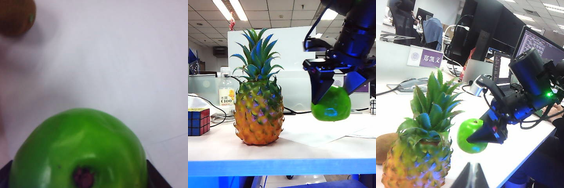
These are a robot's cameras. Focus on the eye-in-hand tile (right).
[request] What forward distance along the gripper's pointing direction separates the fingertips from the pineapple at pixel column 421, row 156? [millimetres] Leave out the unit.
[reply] 113
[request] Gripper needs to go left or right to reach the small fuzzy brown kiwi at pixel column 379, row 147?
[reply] left
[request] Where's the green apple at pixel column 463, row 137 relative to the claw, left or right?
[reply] left
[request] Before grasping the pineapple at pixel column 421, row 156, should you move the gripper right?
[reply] no
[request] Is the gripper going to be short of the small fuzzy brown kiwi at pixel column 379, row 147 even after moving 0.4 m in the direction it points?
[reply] no
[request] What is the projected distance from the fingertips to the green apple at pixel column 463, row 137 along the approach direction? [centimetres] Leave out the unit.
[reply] 21.9
